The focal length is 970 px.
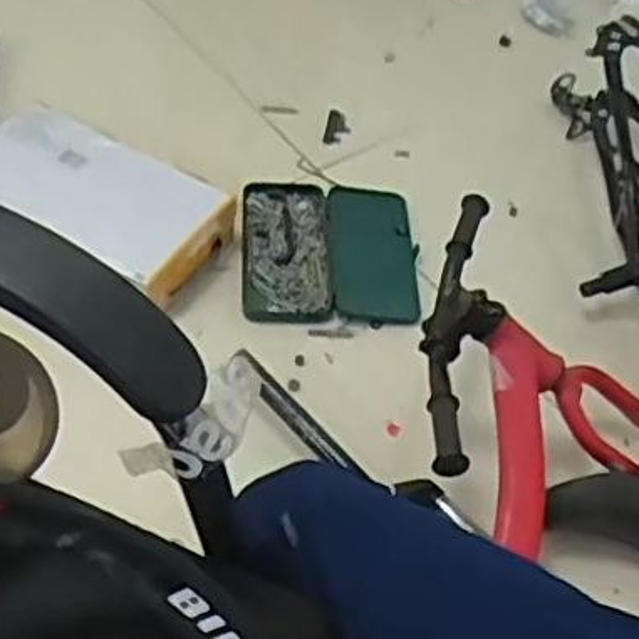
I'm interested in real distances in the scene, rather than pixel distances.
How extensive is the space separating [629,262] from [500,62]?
53.9cm

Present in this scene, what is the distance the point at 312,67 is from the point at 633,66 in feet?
1.621

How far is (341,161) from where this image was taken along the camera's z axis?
152.1 centimetres

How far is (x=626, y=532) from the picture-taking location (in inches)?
42.64

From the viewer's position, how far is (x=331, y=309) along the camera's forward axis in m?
1.308

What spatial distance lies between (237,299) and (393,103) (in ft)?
1.600

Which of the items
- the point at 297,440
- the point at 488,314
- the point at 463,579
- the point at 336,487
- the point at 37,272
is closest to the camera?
the point at 37,272

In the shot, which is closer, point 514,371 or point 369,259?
point 514,371

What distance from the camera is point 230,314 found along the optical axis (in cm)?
127.1

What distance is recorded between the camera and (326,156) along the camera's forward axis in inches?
59.51

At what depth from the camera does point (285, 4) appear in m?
1.543

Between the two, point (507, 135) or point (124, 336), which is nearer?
point (124, 336)

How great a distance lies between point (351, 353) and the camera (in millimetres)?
1270

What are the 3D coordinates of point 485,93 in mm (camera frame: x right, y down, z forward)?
(282, -383, 1665)

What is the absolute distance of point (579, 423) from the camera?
43.43 inches

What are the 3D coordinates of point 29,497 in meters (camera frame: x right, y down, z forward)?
(-0.143, 0.088, 0.473)

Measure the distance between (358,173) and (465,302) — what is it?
0.561 m

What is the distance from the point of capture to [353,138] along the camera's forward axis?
1.553m

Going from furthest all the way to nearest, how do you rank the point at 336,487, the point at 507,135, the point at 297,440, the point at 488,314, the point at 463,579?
the point at 507,135 > the point at 297,440 > the point at 488,314 > the point at 336,487 > the point at 463,579

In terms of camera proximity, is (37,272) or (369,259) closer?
(37,272)

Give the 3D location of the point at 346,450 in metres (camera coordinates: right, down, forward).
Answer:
(0.031, 0.154, 1.131)

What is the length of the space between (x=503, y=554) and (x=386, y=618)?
9.1 centimetres

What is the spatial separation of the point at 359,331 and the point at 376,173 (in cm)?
34.3
